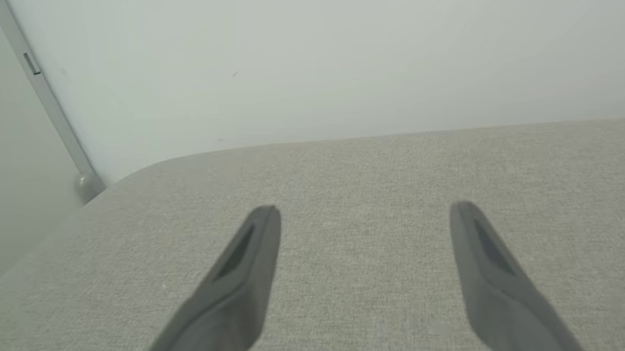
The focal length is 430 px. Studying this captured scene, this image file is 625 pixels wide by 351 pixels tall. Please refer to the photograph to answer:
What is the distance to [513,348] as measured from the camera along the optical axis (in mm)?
66

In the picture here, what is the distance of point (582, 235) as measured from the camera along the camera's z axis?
0.858 ft

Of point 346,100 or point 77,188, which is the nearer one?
point 346,100

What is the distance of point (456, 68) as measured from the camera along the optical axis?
2.008 ft

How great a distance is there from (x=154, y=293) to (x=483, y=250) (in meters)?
0.29

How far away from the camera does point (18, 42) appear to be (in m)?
0.77

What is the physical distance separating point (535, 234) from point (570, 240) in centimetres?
2.3

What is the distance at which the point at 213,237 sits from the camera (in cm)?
36.4

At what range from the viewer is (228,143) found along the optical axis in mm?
791

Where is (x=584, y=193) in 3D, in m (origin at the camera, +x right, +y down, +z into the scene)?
(0.208, 0.014, 0.301)

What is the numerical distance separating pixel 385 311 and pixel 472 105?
1.547 feet

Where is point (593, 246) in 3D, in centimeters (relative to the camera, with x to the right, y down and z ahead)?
(18.2, 4.6, 25.2)

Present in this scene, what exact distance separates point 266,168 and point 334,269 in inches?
8.06

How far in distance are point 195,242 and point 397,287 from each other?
179 millimetres

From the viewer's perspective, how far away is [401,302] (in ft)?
0.83

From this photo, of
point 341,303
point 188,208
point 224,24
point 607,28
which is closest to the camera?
point 341,303

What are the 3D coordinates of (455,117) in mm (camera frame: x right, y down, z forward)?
(223, -92, 651)

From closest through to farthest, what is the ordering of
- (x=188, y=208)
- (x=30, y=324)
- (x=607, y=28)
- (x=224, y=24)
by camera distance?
(x=30, y=324)
(x=188, y=208)
(x=607, y=28)
(x=224, y=24)

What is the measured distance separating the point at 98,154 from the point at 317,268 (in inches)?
28.20

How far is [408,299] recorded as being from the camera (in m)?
0.25

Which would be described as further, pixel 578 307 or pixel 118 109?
pixel 118 109

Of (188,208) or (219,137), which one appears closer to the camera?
(188,208)

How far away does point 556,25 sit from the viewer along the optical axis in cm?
54.4
